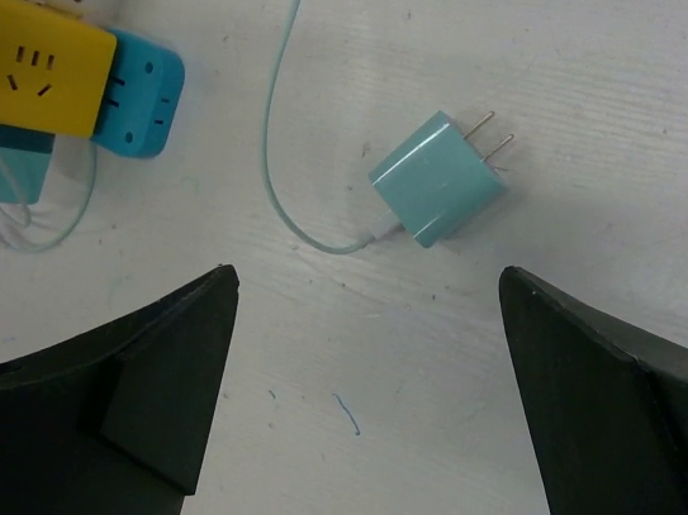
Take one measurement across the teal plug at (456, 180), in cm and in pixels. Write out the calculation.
True size ≈ 4.1 cm
Endpoints: (416, 131), (480, 208)
Size in the image = √((480 − 416)² + (208 − 131)²) = 100 px
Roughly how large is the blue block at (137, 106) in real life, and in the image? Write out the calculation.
True size ≈ 6.2 cm
Endpoints: (129, 155), (149, 42)
Size in the image = √((149 − 129)² + (155 − 42)²) = 115 px
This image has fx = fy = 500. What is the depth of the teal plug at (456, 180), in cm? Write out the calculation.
Distance = focal length × true size / size in the image = 500 × 4.1 / 100 = 20.5 cm
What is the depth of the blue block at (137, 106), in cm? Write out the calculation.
Distance = focal length × true size / size in the image = 500 × 6.2 / 115 = 27.0 cm
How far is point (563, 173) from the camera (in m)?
0.210
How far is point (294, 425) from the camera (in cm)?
26.5
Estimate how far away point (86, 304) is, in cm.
31.5
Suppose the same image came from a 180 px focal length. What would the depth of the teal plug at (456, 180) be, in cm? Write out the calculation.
Distance = focal length × true size / size in the image = 180 × 4.1 / 100 = 7.4 cm
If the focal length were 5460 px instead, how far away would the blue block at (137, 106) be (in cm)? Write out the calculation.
Distance = focal length × true size / size in the image = 5460 × 6.2 / 115 = 294.4 cm
